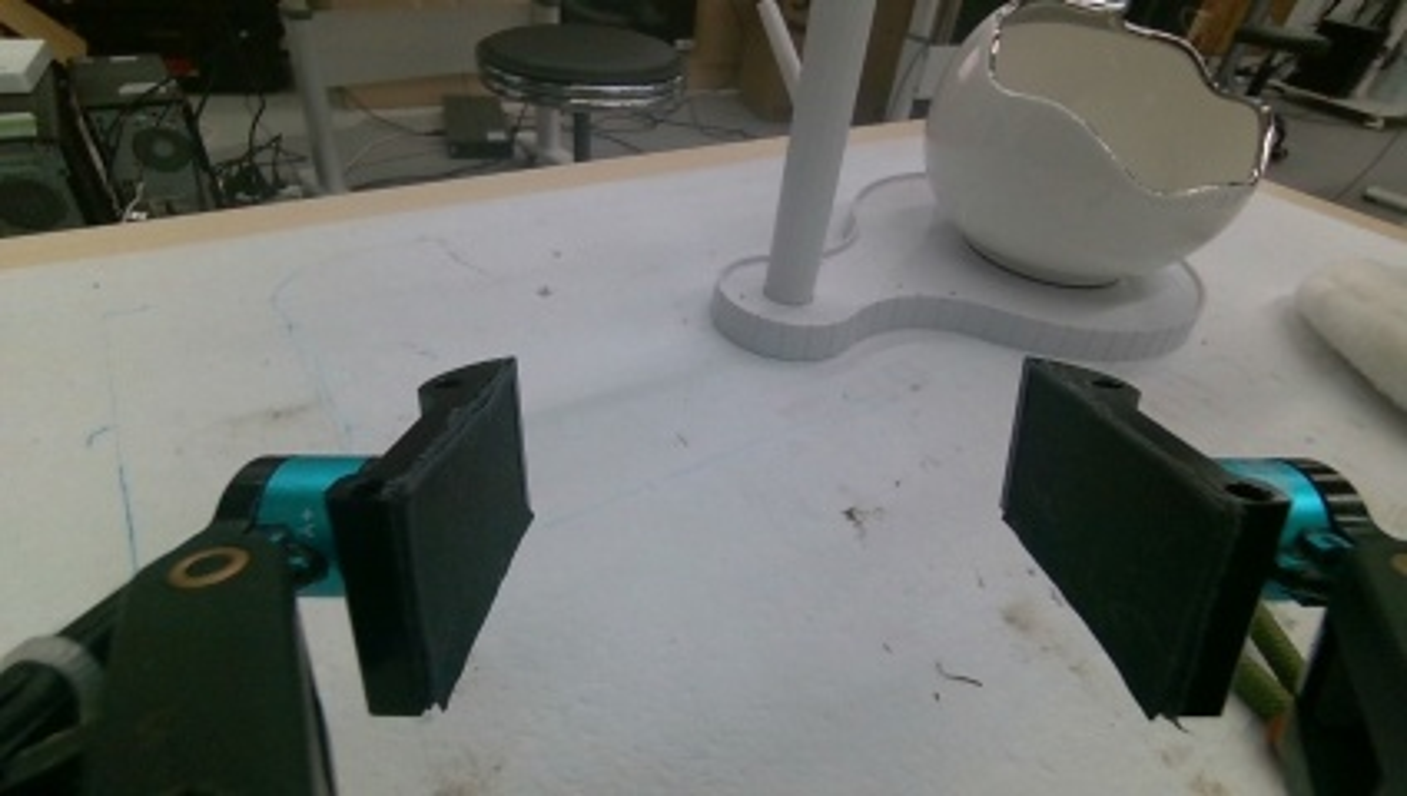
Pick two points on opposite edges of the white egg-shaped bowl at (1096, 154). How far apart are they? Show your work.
Physical size ≈ 12.7 cm
Edge pixels: (940, 84), (1233, 217)
Size in pixels = √((1233 − 940)² + (217 − 84)²) = 322 px
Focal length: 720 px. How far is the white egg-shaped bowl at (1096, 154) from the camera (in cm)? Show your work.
Depth = focal length × physical size ÷ size in pixels = 720 × 12.7 ÷ 322 = 28.4 cm
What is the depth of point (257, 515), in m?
0.077
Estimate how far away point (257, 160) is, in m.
1.697
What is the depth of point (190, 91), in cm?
212.4
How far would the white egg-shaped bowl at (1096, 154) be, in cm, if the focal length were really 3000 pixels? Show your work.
Depth = focal length × physical size ÷ size in pixels = 3000 × 12.7 ÷ 322 = 118.3 cm
